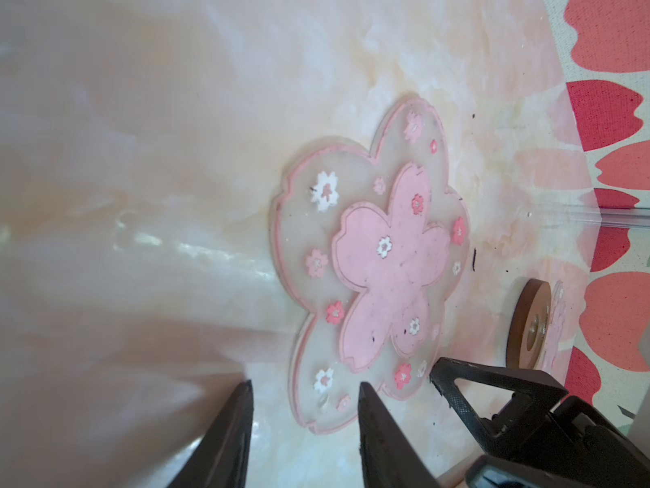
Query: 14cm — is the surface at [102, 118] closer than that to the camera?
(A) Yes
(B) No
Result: A
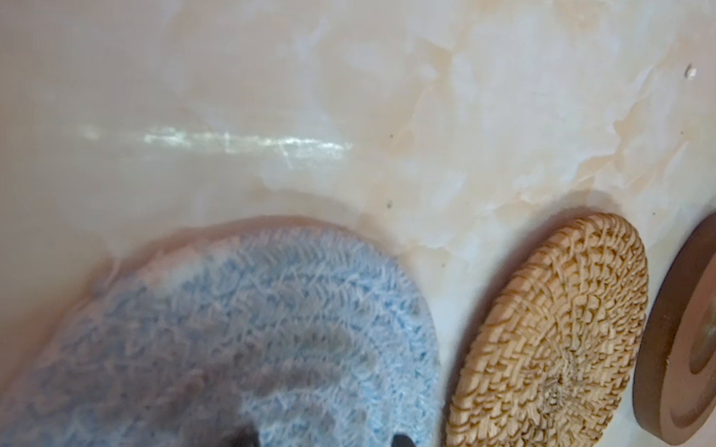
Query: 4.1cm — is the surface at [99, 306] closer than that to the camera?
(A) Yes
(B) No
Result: B
